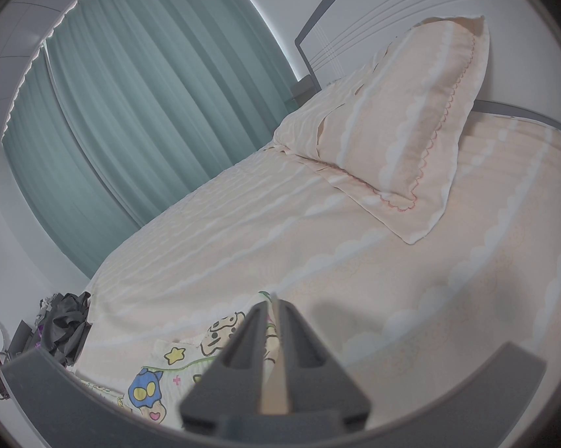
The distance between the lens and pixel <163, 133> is 0.962 meters.
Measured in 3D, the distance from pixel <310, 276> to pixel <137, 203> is 1.633 meters.
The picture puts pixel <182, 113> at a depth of 0.932 meters.
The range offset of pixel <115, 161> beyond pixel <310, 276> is 0.797 meters.
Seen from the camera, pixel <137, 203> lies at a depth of 1.160 meters.
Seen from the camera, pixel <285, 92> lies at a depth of 1.068 meters.
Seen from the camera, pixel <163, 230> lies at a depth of 0.561 meters.
